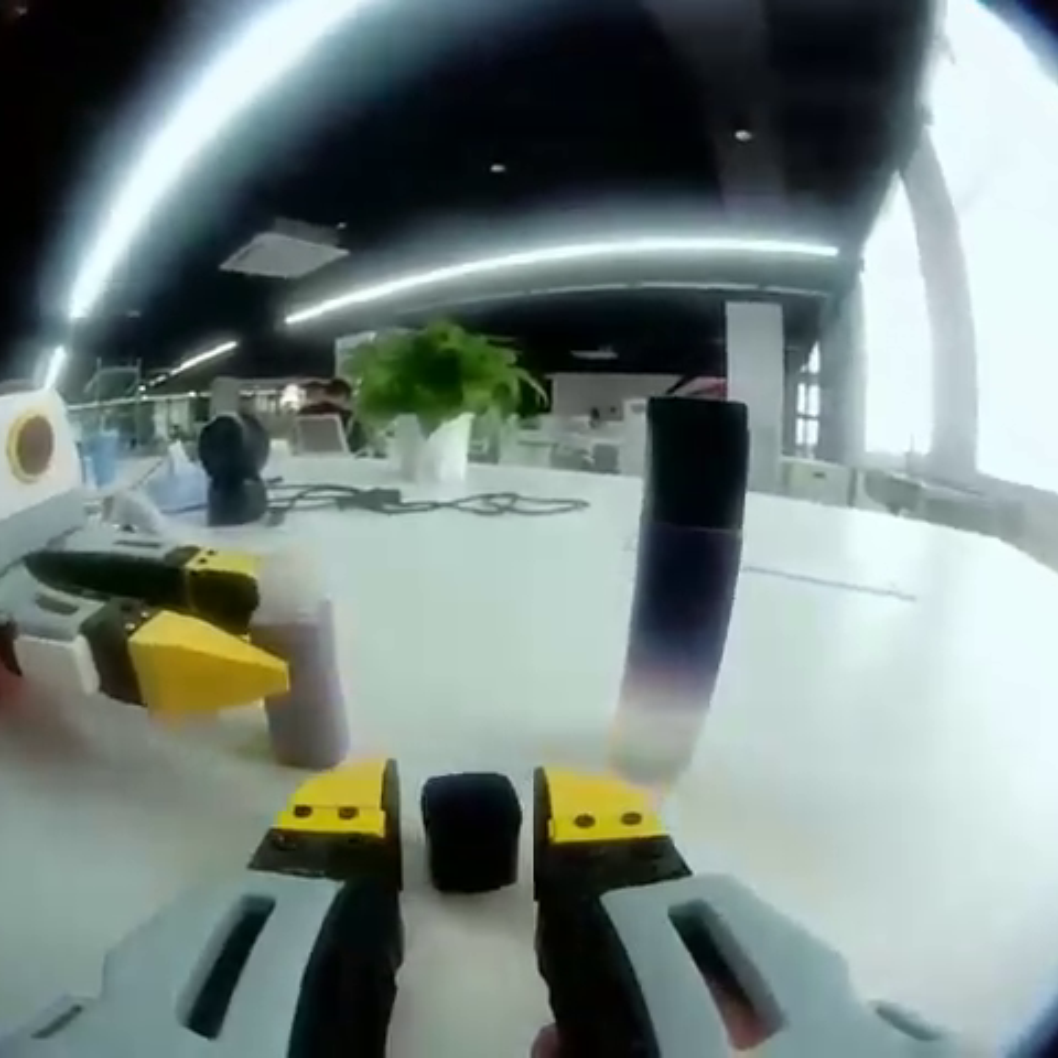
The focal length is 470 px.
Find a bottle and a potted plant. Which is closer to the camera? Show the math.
Bottle: at (695, 468), depth: about 11.6 cm
Potted plant: at (435, 375), depth: about 77.2 cm
Comparison: 11.6 < 77.2
Closer to the camera: bottle
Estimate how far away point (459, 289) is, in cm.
426.7
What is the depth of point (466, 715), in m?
0.179
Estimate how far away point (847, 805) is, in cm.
10.4
